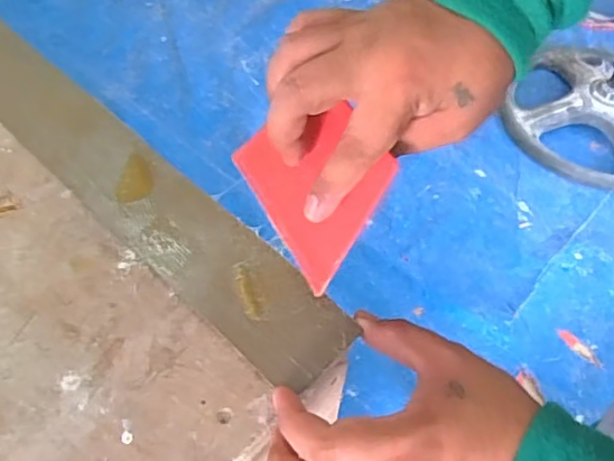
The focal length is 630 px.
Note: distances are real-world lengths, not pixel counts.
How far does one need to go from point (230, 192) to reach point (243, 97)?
288 mm

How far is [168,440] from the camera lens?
0.32 meters

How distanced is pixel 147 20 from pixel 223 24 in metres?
0.21

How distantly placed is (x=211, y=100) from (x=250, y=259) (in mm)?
1260

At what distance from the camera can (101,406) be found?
0.32 m

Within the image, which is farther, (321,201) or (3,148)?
(3,148)

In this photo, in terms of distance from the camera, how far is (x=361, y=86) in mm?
308

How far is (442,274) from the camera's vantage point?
49.46 inches

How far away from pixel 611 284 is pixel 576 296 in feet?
0.25

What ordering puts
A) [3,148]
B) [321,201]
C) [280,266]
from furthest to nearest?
[3,148] > [280,266] > [321,201]

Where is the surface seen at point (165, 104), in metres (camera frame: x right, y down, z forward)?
(-0.352, -0.312, 1.551)

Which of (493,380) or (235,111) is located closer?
(493,380)

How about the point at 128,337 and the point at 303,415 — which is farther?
the point at 128,337

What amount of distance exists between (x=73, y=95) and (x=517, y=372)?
0.98 m

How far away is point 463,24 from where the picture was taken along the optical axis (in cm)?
30.6

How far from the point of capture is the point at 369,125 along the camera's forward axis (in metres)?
0.30

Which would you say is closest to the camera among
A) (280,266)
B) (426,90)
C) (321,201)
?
(426,90)

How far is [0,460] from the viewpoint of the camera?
1.007 ft

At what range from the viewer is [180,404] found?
32.7 centimetres

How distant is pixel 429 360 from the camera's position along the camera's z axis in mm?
328

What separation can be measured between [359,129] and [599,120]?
1.38 meters

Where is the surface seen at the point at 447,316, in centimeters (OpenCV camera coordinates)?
(26.8, 16.4, 119.6)

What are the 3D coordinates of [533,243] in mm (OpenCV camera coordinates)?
(479, 28, 1325)
